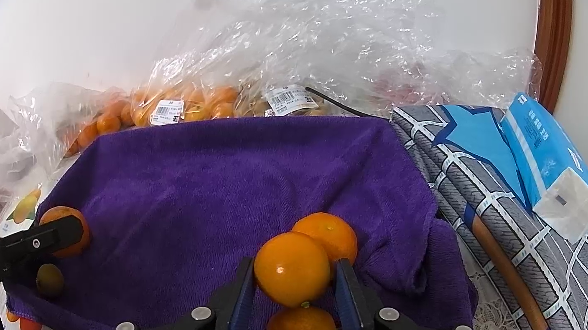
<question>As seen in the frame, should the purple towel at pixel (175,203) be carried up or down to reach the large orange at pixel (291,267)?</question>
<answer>down</answer>
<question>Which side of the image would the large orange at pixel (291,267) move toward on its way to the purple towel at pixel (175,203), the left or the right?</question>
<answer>left</answer>
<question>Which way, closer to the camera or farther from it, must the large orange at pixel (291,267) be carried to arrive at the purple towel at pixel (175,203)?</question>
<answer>farther</answer>
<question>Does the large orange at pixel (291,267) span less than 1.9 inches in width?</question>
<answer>yes</answer>
